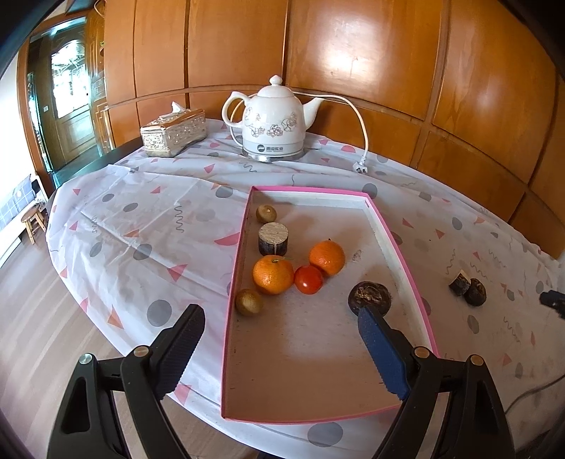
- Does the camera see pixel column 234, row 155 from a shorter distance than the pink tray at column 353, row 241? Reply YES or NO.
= NO
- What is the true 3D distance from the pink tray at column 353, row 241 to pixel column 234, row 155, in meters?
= 0.354
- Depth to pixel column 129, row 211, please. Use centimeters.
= 31.7
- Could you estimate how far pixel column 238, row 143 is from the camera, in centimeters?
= 51.1
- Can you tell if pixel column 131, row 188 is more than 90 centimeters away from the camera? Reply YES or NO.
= NO
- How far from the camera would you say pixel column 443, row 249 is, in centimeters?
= 30.1
